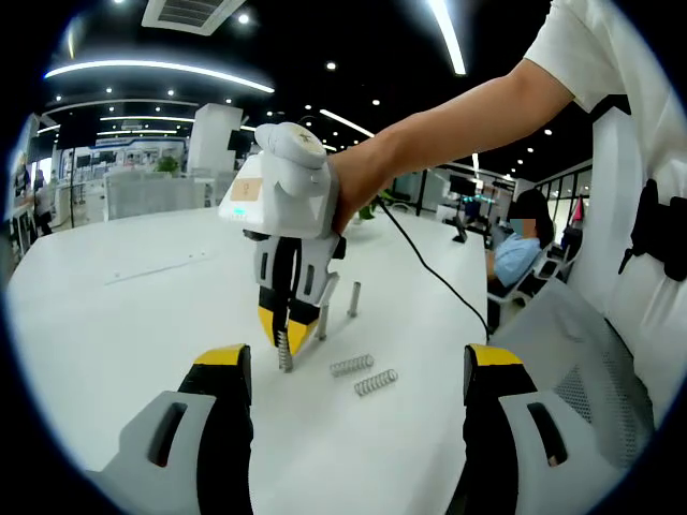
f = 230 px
Work out which of the spot at <397, 235> and the spot at <251, 342> is closer to the camera.
the spot at <251, 342>
How far from the spot at <469, 237> is the spot at <397, 235> in millimetres?
708 millimeters
Is the camera closer to the spot at <308, 107> than to the spot at <215, 191>? Write 1 for yes and 0 for no.
0
Which one is closer to the lens, the spot at <465, 256> or the spot at <451, 105>, in this image?
the spot at <451, 105>
depth of the spot at <469, 237>
Use millimetres.
1408 millimeters
Checking: how far is the spot at <451, 105> from the spot at <308, 107> in millimetres?
5699 millimeters
distance from the spot at <215, 191> to the spot at <465, 256> in millimetres?
2980 millimeters
